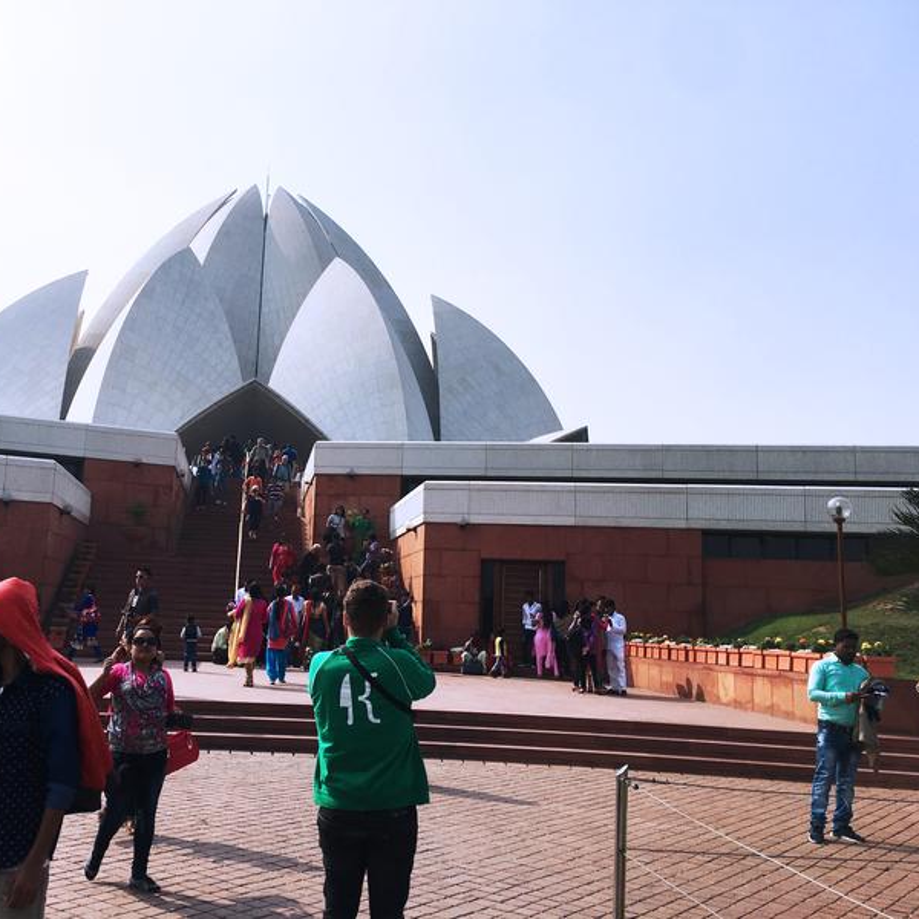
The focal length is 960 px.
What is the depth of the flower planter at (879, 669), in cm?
839.1
